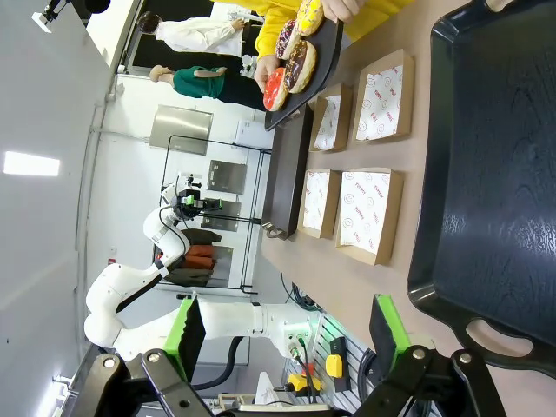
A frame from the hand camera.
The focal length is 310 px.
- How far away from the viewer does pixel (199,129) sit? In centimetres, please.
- Roughly 406.8cm
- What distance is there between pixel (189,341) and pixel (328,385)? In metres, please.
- Roughly 0.840m
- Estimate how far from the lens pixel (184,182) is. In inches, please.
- Roughly 37.9in
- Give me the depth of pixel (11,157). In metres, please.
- Roughly 1.780m
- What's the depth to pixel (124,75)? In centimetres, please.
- Roughly 367.9cm
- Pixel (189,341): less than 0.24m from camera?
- Yes
